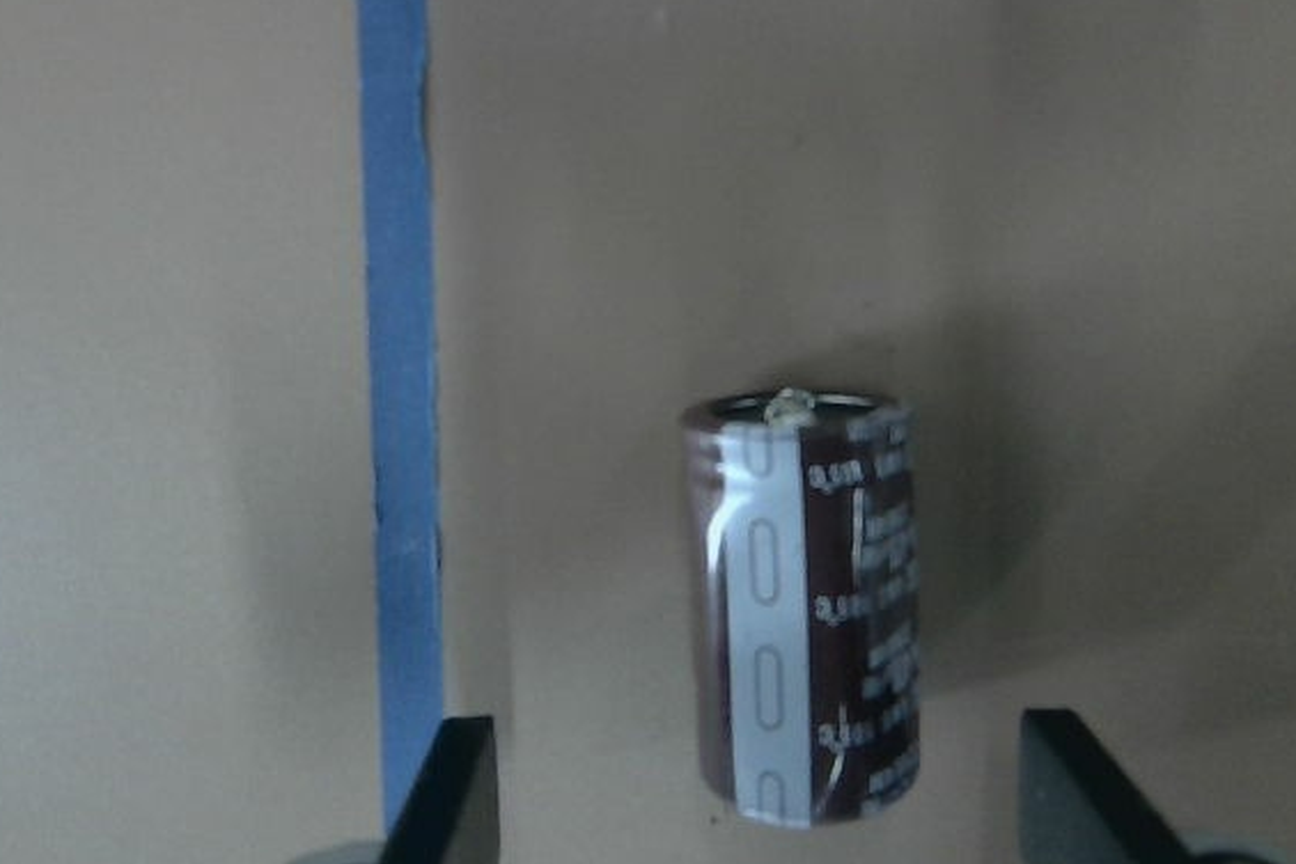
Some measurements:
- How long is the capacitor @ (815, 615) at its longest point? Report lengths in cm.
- ~5.6 cm
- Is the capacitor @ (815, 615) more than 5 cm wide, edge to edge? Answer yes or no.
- no
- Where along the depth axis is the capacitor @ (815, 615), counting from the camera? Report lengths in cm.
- ~12.8 cm
